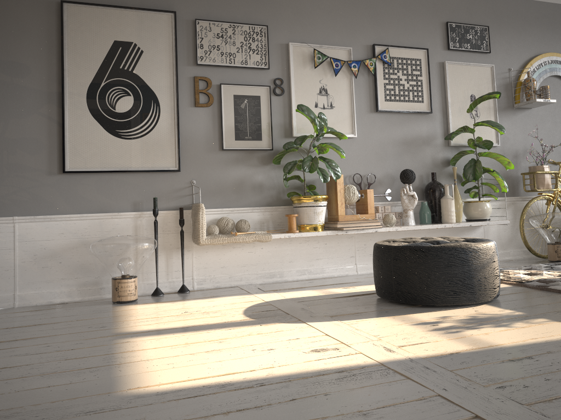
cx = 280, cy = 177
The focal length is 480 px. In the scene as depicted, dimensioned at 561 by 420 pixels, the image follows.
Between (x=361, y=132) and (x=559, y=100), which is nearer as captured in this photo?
(x=361, y=132)

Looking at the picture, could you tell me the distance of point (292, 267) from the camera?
3904mm

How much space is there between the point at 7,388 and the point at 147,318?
3.43 feet

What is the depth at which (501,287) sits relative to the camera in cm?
316

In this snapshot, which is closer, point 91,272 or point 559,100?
point 91,272

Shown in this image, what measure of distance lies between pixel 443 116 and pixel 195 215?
8.24ft

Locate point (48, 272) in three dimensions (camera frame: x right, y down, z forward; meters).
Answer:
(-1.58, 0.65, 3.31)

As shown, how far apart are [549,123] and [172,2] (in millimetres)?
3867

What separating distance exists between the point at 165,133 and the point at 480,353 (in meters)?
2.61

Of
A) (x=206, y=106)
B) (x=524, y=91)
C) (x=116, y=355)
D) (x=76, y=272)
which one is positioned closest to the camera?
(x=116, y=355)

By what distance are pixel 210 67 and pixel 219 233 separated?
4.28 feet

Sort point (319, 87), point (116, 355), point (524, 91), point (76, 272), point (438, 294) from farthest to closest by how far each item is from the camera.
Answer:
point (524, 91)
point (319, 87)
point (76, 272)
point (438, 294)
point (116, 355)

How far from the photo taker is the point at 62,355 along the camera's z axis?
2020mm

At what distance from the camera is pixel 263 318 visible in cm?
256

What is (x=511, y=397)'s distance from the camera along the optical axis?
140cm

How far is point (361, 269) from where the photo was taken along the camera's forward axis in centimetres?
410

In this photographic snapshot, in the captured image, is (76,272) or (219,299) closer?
(219,299)

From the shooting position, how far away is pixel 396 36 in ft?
14.5

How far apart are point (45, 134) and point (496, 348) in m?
3.04

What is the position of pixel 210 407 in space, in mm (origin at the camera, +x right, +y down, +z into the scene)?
(-205, 678, 1425)

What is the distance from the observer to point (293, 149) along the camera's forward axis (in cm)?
376

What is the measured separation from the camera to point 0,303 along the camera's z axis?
3.19m

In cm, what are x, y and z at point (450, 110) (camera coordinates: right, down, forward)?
(158, -62, 452)
